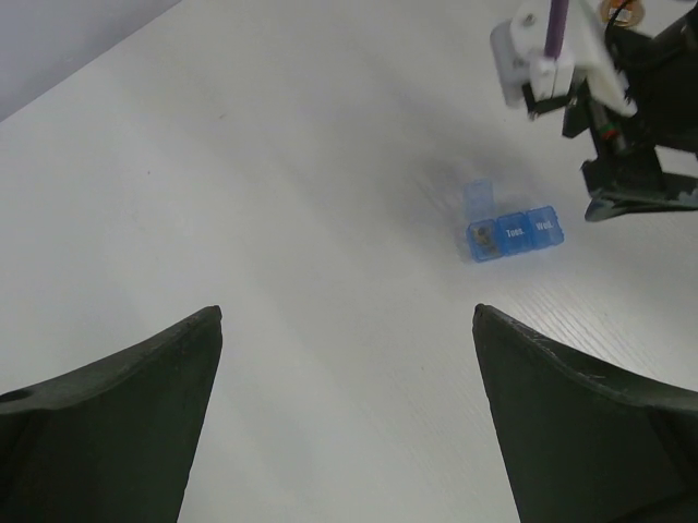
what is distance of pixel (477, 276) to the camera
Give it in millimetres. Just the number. 420
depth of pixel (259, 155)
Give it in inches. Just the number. 18.8
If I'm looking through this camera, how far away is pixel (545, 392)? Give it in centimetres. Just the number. 9.3
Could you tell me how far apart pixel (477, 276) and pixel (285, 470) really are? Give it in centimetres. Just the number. 26.0
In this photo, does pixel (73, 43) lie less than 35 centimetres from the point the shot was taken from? no
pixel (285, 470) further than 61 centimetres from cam no
